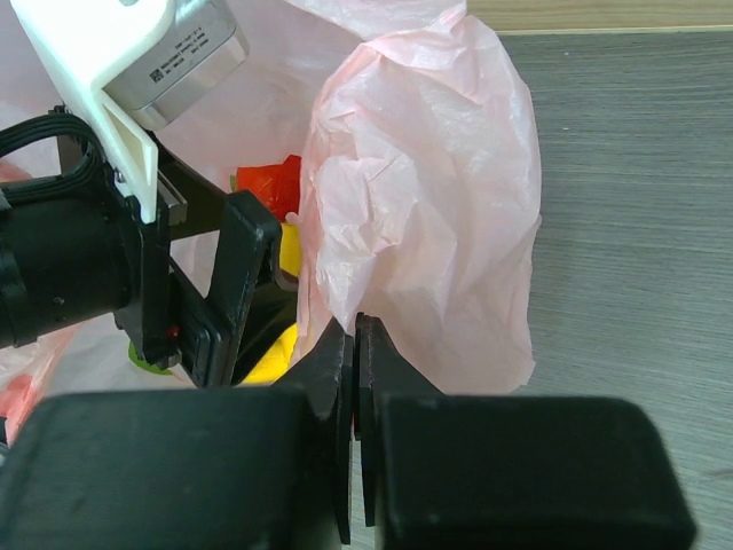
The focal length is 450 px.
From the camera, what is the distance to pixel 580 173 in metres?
0.329

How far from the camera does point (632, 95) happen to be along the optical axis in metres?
0.325

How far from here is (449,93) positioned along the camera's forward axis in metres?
0.154

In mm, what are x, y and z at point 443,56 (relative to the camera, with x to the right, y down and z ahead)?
(26, -76, 155)

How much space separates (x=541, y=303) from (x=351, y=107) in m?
0.230

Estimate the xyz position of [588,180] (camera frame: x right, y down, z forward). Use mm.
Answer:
(161, -69, 327)

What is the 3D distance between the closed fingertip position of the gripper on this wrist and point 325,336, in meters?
0.032

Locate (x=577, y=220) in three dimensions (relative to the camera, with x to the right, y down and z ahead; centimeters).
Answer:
(15.2, -3.9, 32.5)

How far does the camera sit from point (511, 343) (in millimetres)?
170

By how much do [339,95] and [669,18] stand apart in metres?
0.297

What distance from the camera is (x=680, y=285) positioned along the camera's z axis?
0.294 metres

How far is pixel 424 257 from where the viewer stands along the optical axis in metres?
0.144

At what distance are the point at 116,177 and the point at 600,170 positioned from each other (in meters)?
0.311

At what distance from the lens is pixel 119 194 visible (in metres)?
0.155

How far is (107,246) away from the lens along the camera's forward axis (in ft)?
0.524

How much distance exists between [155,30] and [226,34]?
0.024 m

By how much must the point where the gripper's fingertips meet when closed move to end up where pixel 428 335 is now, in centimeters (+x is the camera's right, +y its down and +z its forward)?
(2.3, 0.2, -0.1)

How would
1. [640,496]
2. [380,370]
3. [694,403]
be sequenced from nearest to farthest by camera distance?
1. [640,496]
2. [380,370]
3. [694,403]

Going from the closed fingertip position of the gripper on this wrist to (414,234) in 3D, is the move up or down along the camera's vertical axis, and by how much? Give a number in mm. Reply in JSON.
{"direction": "up", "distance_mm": 31}

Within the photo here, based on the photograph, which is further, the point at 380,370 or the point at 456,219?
the point at 456,219

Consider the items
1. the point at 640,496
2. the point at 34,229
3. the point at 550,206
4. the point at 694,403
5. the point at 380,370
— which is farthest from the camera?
the point at 550,206

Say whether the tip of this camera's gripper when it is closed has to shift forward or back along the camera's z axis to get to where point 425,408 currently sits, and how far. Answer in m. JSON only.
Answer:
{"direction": "back", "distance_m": 0.115}

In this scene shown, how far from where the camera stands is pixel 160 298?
17.2 centimetres

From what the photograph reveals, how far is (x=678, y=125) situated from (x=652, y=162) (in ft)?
0.100

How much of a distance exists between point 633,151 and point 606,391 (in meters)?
0.170

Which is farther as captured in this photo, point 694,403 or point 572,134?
point 572,134
